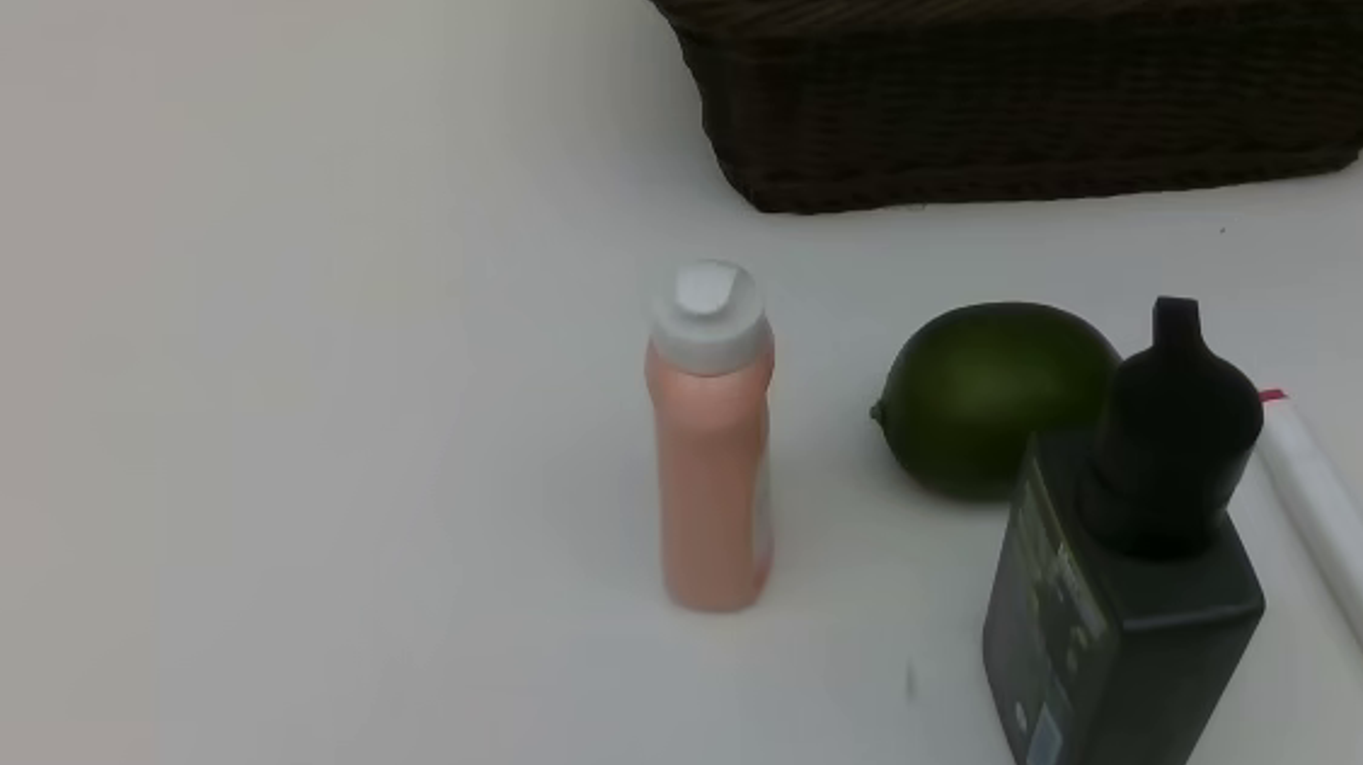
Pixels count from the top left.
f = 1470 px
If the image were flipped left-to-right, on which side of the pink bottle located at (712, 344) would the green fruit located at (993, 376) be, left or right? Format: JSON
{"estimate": "left"}

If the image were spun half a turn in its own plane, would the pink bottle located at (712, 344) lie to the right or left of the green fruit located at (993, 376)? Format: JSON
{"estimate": "right"}

